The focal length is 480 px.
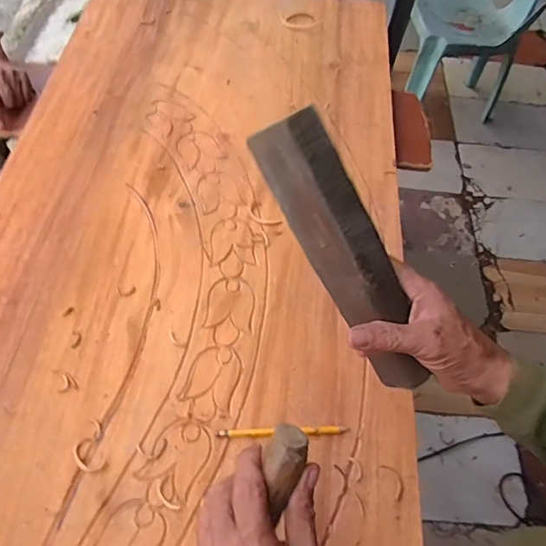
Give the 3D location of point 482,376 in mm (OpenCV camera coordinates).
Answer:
(176, 87, 406)

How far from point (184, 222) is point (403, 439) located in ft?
1.319

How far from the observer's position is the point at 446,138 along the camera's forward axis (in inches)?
86.27

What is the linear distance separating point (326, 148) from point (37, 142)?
0.557m

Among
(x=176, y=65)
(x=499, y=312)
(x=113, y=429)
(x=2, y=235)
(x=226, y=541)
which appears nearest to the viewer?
(x=226, y=541)

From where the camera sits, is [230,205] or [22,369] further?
[230,205]

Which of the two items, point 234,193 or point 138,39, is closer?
point 234,193

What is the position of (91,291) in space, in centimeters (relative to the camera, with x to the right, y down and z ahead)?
(-23.3, 2.4, 62.0)

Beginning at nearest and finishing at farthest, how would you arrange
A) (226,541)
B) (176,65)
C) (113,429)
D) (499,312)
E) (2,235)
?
(226,541) → (113,429) → (2,235) → (176,65) → (499,312)

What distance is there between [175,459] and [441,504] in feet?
3.750

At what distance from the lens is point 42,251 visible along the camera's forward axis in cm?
64.8

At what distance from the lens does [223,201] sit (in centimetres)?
70.6

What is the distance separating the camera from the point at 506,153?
213.9 centimetres

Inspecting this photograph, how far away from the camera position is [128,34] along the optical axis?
2.959 feet

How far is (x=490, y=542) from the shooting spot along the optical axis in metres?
1.309

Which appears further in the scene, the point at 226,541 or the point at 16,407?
the point at 16,407

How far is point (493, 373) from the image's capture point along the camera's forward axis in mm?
405

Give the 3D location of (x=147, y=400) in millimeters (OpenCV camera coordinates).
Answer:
(-144, 146, 553)

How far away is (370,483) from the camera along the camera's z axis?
20.26 inches

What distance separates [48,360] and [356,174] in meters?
0.501

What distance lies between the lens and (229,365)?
0.579 meters

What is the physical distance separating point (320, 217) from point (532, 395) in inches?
8.97

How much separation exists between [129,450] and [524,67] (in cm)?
264.5
